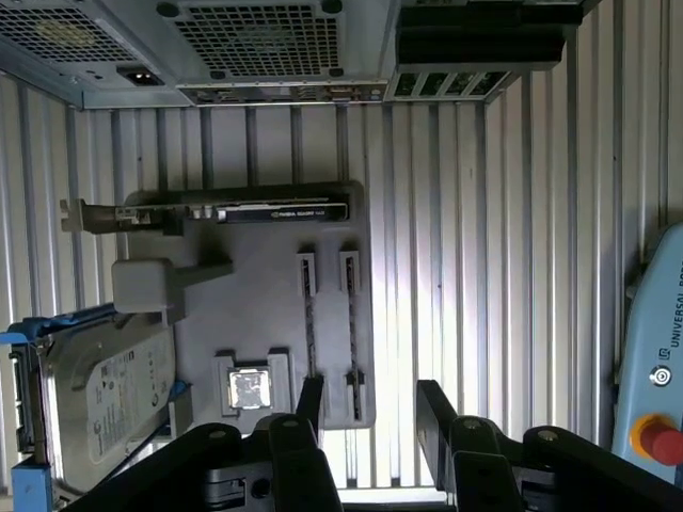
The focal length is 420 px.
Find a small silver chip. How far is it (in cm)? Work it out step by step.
Position in the image: (250, 383)
Edge pixels: (248, 368), (250, 408)
Apparent size = sqrt((250 - 248)^2 + (408 - 368)^2) = 40 px
True size: about 3.5 cm
Depth = focal length * true size / apparent size = 420 * 3.5 / 40 = 36.8 cm
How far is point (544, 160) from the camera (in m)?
0.362
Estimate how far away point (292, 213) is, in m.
0.287
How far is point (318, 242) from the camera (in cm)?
35.8
